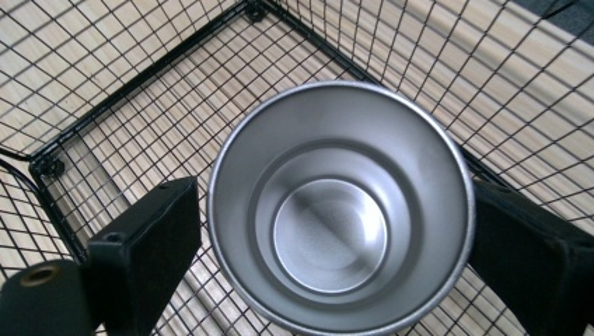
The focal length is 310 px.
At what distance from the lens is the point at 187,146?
201mm

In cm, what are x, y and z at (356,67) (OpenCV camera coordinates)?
(4.1, -6.8, 20.7)

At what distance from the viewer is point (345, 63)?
0.691ft

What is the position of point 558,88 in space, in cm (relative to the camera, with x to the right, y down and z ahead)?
(16.7, -5.0, 19.3)

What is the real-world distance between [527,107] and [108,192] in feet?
0.890

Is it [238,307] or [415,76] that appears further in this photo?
[415,76]

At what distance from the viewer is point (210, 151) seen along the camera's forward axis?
7.78 inches

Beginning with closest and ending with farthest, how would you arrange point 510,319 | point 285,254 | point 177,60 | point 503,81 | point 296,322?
point 296,322, point 285,254, point 510,319, point 503,81, point 177,60

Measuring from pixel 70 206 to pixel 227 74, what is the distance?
0.437 ft

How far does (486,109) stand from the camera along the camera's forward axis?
193mm

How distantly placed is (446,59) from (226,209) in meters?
0.191

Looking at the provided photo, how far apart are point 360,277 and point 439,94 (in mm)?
149

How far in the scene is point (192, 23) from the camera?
0.217m

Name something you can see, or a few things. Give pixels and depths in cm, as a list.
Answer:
- metal cup (339, 210): 10.3 cm

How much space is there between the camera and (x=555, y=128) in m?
0.185

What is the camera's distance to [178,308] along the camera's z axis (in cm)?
16.7

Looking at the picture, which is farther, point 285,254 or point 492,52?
point 492,52

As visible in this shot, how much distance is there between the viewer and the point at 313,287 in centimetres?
10.2
